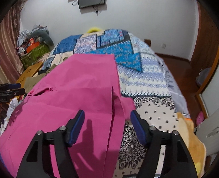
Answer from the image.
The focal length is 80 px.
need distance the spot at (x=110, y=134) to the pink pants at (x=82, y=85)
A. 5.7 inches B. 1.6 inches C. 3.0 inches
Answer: A
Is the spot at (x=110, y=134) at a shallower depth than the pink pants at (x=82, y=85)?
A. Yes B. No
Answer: A
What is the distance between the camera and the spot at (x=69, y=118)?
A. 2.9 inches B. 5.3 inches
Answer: B
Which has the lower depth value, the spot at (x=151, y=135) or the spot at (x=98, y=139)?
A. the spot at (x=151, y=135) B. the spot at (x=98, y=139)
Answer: A
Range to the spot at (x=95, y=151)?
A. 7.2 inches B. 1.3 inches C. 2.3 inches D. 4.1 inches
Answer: D
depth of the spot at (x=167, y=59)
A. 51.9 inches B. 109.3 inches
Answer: A
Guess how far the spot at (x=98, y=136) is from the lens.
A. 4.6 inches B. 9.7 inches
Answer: A
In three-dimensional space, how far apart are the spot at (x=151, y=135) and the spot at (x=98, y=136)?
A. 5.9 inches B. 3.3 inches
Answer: B
